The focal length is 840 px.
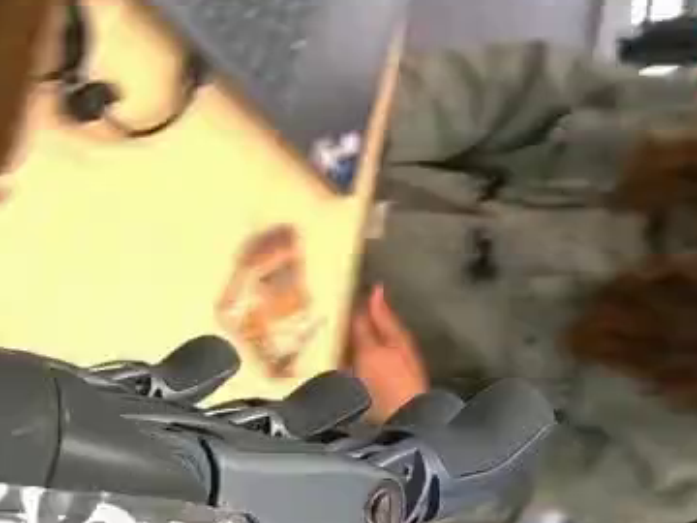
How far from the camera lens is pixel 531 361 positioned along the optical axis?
84.4 cm

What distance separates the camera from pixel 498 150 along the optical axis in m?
0.949

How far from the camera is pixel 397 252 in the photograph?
0.899 metres

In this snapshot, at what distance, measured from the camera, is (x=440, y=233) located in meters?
0.891

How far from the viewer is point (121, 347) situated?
0.477m

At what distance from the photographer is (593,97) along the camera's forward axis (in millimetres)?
905

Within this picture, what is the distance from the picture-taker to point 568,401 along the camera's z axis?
83.0 cm

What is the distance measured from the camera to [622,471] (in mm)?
817

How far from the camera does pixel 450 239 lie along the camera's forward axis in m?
0.887
